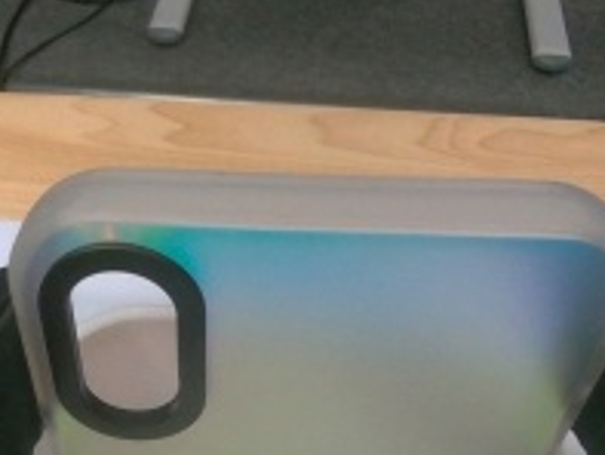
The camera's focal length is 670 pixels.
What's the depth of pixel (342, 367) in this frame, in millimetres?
77 mm
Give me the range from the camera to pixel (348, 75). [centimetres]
131 cm
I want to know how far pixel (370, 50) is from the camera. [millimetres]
1359 mm
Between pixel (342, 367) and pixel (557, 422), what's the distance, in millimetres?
29 mm
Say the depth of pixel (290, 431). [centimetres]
8 cm
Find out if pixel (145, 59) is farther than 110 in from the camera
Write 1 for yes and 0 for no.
0
